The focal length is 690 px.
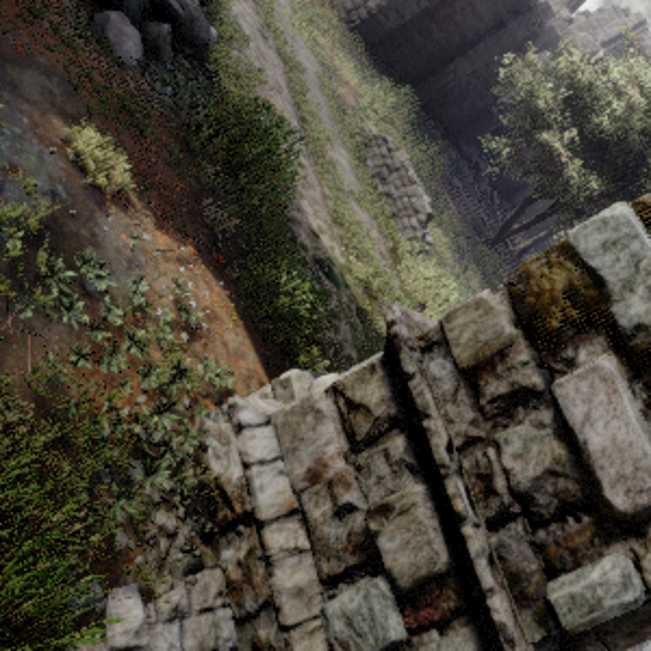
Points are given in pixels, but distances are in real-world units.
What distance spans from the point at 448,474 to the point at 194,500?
2.35 metres

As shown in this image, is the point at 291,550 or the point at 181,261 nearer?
the point at 291,550

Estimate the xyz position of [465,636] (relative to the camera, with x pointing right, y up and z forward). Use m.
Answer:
(1.08, -2.28, 5.47)

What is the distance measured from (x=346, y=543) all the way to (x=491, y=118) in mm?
26099

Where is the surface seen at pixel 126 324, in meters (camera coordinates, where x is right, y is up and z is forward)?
(-1.72, 0.06, 6.75)

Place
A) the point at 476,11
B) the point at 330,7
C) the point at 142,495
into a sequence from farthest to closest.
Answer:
the point at 476,11
the point at 330,7
the point at 142,495

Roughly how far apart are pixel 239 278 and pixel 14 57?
128 inches

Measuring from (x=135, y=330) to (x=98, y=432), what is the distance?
3.43ft

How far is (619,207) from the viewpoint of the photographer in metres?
5.12

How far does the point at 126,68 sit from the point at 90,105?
4.77 ft

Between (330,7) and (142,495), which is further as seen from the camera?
(330,7)

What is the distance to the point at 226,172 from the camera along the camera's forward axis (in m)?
9.48

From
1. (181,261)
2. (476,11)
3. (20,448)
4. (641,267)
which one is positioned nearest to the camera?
(641,267)

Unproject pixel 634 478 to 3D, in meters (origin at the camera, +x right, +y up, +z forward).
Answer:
(2.19, -1.08, 4.82)

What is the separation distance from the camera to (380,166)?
1524 centimetres

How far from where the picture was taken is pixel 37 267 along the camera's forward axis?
617cm

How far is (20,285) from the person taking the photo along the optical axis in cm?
596

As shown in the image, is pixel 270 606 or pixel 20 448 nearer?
pixel 20 448

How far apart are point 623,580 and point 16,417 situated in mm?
4305

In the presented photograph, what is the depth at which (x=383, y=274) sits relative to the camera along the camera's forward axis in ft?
41.3

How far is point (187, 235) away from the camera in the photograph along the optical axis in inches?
321

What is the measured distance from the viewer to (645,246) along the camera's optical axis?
497cm

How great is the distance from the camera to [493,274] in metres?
21.6
